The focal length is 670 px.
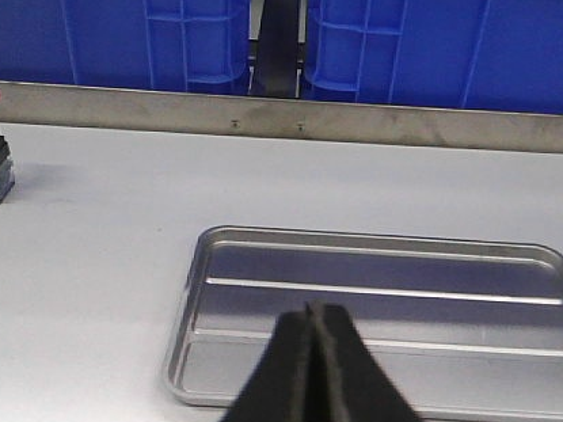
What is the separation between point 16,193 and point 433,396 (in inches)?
12.64

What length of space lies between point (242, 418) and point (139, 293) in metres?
0.329

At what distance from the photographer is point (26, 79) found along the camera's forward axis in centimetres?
57.6

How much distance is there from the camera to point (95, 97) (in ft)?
1.871

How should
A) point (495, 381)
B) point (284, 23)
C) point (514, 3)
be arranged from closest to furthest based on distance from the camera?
point (495, 381) → point (514, 3) → point (284, 23)

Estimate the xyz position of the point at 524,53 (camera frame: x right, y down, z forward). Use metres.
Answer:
(0.199, -0.129, 0.538)

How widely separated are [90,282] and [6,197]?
12.2 cm

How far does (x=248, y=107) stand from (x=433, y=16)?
170 mm

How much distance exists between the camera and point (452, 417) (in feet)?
1.073

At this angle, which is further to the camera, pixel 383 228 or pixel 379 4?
pixel 379 4

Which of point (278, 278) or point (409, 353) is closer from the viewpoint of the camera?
point (409, 353)

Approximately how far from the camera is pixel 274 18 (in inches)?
27.37

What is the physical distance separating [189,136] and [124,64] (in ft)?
0.264

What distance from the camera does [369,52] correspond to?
54.5cm

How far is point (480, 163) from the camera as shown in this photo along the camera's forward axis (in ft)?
1.828

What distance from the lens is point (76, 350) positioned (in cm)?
35.8

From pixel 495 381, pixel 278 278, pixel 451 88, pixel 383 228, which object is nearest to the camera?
pixel 495 381

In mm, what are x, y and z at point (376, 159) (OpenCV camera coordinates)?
(80, -43, 556)

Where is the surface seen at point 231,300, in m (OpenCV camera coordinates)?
(-0.029, 0.052, 0.394)

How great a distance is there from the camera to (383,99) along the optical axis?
0.573m

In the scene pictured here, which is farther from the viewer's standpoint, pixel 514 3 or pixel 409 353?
pixel 514 3

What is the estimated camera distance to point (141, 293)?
400 millimetres
